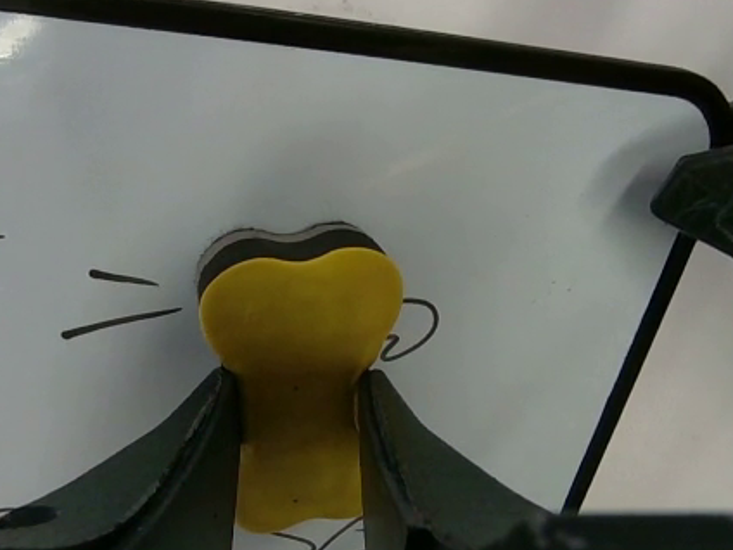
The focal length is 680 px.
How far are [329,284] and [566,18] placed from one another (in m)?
0.268

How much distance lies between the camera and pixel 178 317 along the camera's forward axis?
0.480 feet

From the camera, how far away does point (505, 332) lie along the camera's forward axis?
0.565ft

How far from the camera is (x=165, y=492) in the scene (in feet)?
0.263

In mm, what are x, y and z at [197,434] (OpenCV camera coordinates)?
(-26, 25, 102)

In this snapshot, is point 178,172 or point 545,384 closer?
point 178,172

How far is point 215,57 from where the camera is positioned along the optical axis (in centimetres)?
12.4

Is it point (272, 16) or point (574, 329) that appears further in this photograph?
point (574, 329)

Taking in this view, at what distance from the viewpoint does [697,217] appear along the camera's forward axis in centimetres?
14.1

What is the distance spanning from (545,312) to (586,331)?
1.5 centimetres

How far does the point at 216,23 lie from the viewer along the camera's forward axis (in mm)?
122

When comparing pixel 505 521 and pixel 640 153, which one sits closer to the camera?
pixel 505 521

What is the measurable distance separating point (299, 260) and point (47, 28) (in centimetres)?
5.9

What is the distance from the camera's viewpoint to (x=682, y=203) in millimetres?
142

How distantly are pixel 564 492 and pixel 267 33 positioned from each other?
0.158 meters

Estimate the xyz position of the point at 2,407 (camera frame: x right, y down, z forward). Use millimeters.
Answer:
(-81, 29, 145)

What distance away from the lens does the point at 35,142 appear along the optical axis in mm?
122

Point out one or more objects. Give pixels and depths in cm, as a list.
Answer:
- board (469,179): 15.0 cm
- yellow bone-shaped sponge (298,326): 13.3 cm
